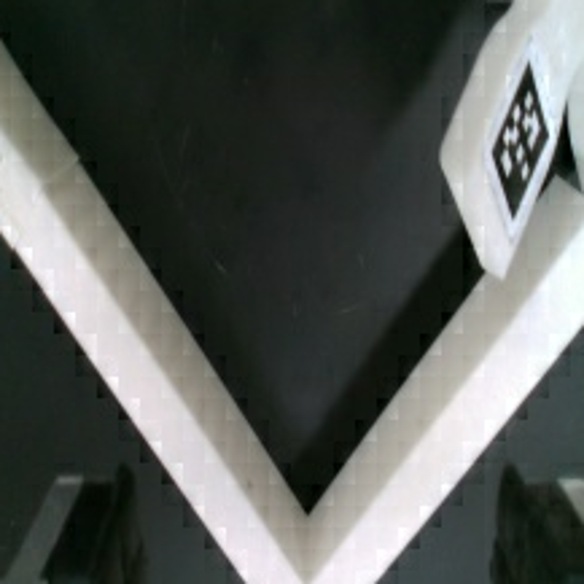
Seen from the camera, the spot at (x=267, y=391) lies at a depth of 21.6 centimetres.
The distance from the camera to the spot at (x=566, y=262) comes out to 16.4 centimetres.
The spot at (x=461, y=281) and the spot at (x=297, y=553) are 10.9 centimetres apart.
